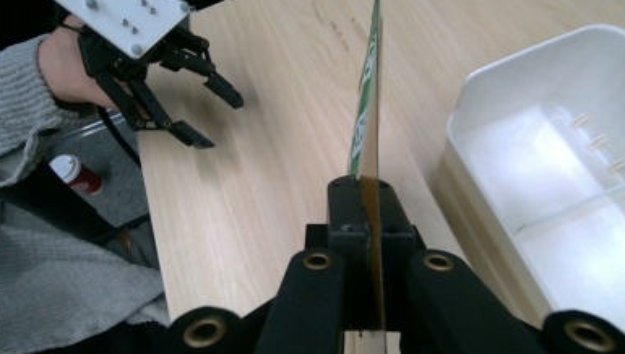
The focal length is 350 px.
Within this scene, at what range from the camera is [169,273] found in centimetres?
33.8

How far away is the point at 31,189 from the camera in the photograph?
47.9 cm

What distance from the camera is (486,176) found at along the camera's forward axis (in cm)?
32.2

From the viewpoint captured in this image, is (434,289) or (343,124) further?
(343,124)

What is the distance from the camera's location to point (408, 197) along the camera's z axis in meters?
0.327

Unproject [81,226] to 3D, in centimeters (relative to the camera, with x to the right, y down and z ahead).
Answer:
(-36.6, 7.9, 56.6)

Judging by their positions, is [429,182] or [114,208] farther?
[114,208]

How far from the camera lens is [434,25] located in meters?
0.402

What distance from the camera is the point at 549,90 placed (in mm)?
319

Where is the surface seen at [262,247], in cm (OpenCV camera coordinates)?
(-4.7, 6.6, 33.2)

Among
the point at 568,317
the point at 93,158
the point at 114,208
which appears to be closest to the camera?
the point at 568,317

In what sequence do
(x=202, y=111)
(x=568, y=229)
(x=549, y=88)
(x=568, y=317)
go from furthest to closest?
(x=202, y=111) > (x=549, y=88) > (x=568, y=229) > (x=568, y=317)

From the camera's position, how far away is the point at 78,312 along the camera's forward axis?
1.211ft

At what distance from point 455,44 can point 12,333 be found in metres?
0.526

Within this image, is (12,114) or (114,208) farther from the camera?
(114,208)

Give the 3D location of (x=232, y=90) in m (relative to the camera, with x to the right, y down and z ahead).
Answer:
(-0.081, -0.088, 0.361)

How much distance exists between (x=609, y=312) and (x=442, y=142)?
189mm

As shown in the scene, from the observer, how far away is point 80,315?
0.365 metres

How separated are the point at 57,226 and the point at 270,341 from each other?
24.92 inches

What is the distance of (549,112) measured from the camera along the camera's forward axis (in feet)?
1.090

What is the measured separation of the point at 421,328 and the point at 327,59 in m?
0.382

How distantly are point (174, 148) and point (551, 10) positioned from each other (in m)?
0.447

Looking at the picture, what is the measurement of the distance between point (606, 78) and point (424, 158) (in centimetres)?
15.7
